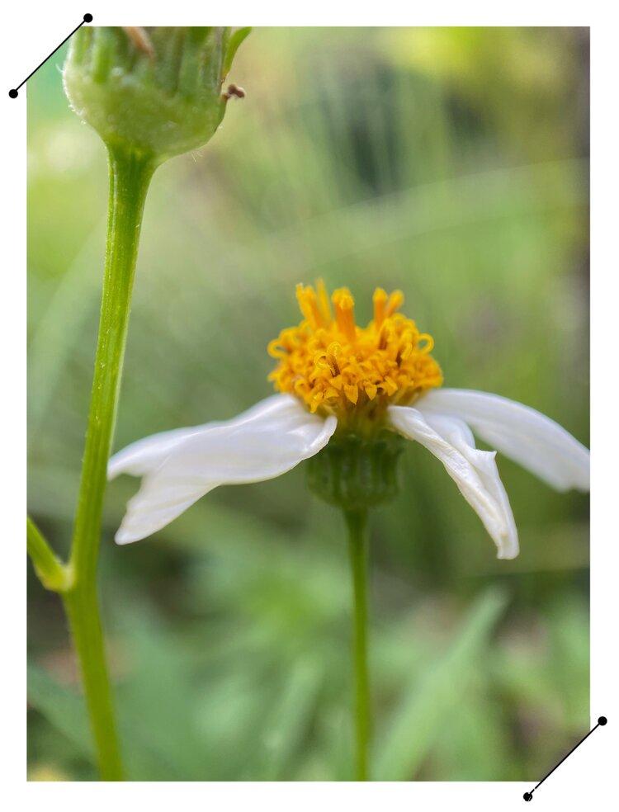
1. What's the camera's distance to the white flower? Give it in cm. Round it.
7
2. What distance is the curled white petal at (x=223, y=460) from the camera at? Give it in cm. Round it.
6
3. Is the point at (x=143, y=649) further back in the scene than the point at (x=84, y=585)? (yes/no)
Yes.
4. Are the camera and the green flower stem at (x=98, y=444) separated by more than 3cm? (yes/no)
Yes.
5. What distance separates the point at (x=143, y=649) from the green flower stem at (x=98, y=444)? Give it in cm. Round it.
3
